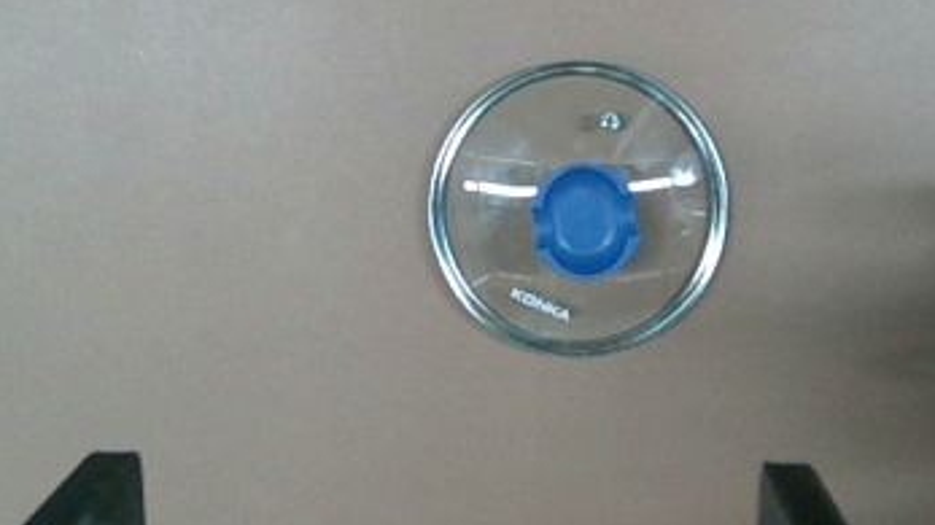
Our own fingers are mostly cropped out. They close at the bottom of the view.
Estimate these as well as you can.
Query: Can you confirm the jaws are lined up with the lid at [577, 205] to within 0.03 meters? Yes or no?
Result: no
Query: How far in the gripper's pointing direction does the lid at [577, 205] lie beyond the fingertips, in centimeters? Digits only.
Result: 39.8
